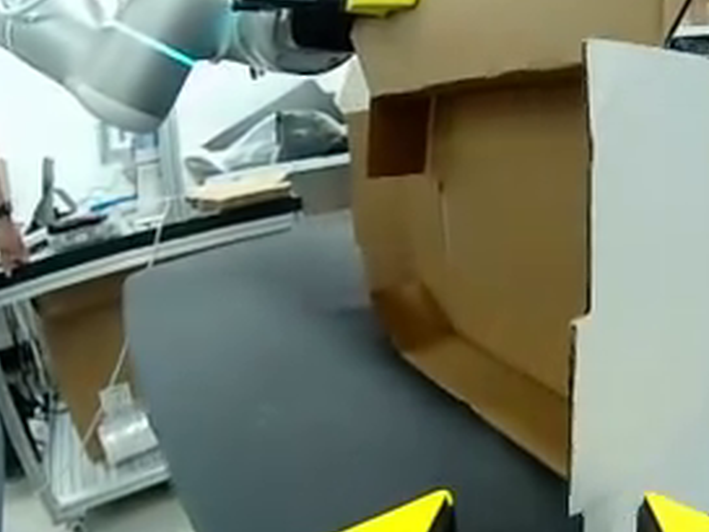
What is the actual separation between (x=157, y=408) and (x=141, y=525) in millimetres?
1310

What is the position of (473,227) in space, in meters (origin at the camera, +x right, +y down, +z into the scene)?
(0.058, -0.019, 0.260)

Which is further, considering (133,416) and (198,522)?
(133,416)

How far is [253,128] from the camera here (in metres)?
3.092

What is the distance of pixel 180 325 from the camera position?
1.416 ft

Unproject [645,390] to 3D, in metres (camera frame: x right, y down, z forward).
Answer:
(0.059, 0.026, 0.099)

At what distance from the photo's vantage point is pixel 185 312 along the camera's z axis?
1.532 ft

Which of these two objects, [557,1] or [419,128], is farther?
[419,128]

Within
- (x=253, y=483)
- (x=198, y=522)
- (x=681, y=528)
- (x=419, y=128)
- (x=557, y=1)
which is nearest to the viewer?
(x=681, y=528)

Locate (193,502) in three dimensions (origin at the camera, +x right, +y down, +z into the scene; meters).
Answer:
(-0.072, 0.092, 0.204)

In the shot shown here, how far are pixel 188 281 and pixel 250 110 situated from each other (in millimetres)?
2712

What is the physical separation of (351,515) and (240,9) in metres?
0.279

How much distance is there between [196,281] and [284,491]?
40.8 cm

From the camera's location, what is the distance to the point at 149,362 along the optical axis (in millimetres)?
363

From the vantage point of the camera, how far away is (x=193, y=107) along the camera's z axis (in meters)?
2.996

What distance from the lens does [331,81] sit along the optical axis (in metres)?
3.382

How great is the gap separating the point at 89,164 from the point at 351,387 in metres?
2.709

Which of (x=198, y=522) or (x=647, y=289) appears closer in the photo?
(x=647, y=289)

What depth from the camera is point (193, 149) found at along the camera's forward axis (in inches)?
119.86

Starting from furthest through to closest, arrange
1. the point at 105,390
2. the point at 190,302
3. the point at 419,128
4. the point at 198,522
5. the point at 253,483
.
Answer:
the point at 105,390 > the point at 190,302 > the point at 419,128 > the point at 253,483 > the point at 198,522

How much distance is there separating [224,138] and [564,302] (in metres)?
3.089

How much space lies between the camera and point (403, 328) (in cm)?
30.7

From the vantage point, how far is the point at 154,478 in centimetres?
139.8
